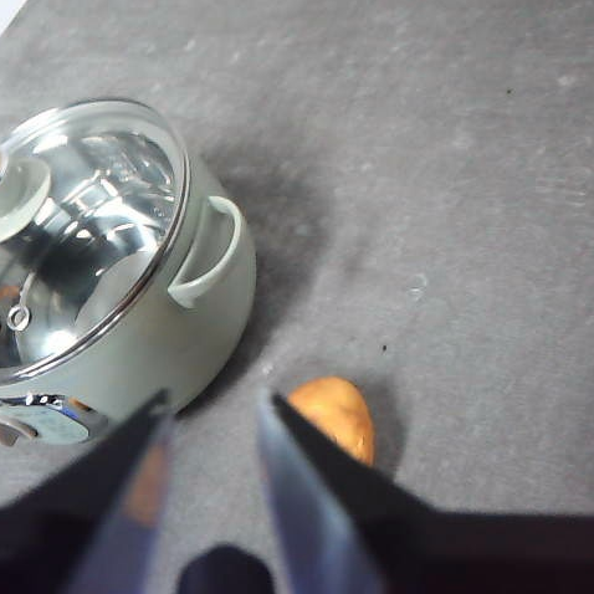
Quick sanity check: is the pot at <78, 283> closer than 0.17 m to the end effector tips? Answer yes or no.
no
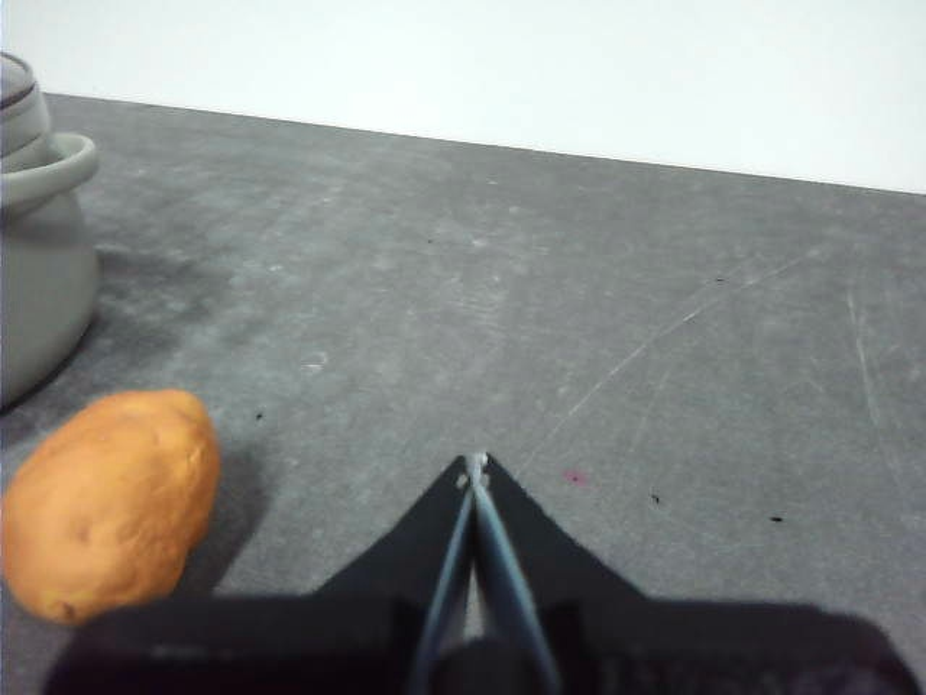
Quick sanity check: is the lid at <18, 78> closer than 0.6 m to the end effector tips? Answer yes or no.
yes
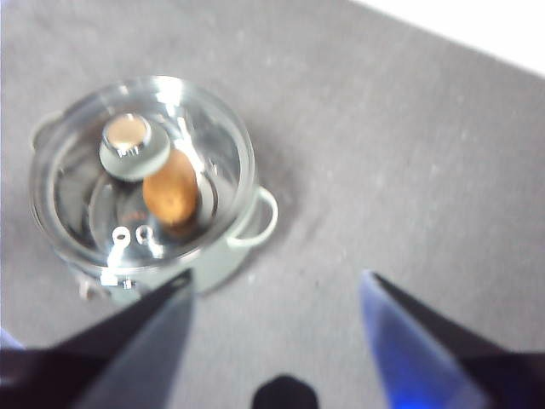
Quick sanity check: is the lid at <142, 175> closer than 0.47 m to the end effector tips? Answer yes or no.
yes
